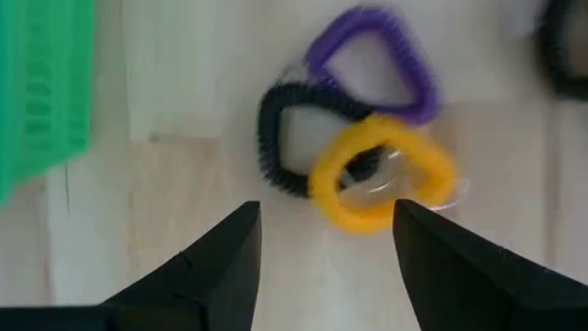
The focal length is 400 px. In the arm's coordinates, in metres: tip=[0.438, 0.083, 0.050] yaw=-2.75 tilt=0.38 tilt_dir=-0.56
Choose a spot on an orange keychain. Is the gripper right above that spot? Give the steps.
Orange keychain: at (379, 175)
Spot straight below the gripper: (354, 191)
Error right in the image: about 0.009 m
Error up in the image: about 0.007 m
Image right, in the arm's axes = (cos(yaw), sin(yaw)) = (cos(-2.75), sin(-2.75)) = (-0.924, -0.382)
Image up, in the arm's axes = (-sin(yaw), cos(yaw)) = (0.382, -0.924)
Move = error right * image right + error up * image up = 0.009 * (-0.924, -0.382) + 0.007 * (0.382, -0.924) = (-0.006, -0.010) m
New position = tip + move = (0.438, 0.083) + (-0.006, -0.010) = (0.432, 0.073) m
Distance to move = sqrt((-0.006)^2 + (-0.010)^2) = 0.012 m
Lined up (within 0.02 m)? 0.012 < 0.02, so yes
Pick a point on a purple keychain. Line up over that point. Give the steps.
Purple keychain: at (373, 59)
Spot straight below the gripper: (354, 191)
Error right in the image: about 0.007 m
Error up in the image: about 0.053 m
Image right, in the arm's axes = (cos(yaw), sin(yaw)) = (cos(-2.75), sin(-2.75)) = (-0.924, -0.382)
Image up, in the arm's axes = (-sin(yaw), cos(yaw)) = (0.382, -0.924)
Move = error right * image right + error up * image up = 0.007 * (-0.924, -0.382) + 0.053 * (0.382, -0.924) = (0.014, -0.052) m
New position = tip + move = (0.438, 0.083) + (0.014, -0.052) = (0.452, 0.031) m
Distance to move = sqrt(0.014^2 + (-0.052)^2) = 0.054 m
Lined up already (within 0.02 m)? 0.054 >= 0.02, so no
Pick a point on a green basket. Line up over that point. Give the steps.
Green basket: at (1, 59)
Spot straight below the gripper: (354, 191)
Error right in the image: about -0.108 m
Error up in the image: about 0.048 m
Image right, in the arm's axes = (cos(yaw), sin(yaw)) = (cos(-2.75), sin(-2.75)) = (-0.924, -0.382)
Image up, in the arm's axes = (-sin(yaw), cos(yaw)) = (0.382, -0.924)
Move = error right * image right + error up * image up = -0.108 * (-0.924, -0.382) + 0.048 * (0.382, -0.924) = (0.118, -0.003) m
New position = tip + move = (0.438, 0.083) + (0.118, -0.003) = (0.556, 0.080) m
Distance to move = sqrt(0.118^2 + (-0.003)^2) = 0.118 m
Lined up already (within 0.02 m)? 0.118 >= 0.02, so no
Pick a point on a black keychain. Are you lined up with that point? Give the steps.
Black keychain: at (274, 137)
Spot straight below the gripper: (354, 191)
Error right in the image: about -0.032 m
Error up in the image: about 0.022 m
Image right, in the arm's axes = (cos(yaw), sin(yaw)) = (cos(-2.75), sin(-2.75)) = (-0.924, -0.382)
Image up, in the arm's axes = (-sin(yaw), cos(yaw)) = (0.382, -0.924)
Move = error right * image right + error up * image up = -0.032 * (-0.924, -0.382) + 0.022 * (0.382, -0.924) = (0.038, -0.008) m
New position = tip + move = (0.438, 0.083) + (0.038, -0.008) = (0.476, 0.075) m
Distance to move = sqrt(0.038^2 + (-0.008)^2) = 0.039 m
Lined up (within 0.02 m)? 0.039 >= 0.02, so no
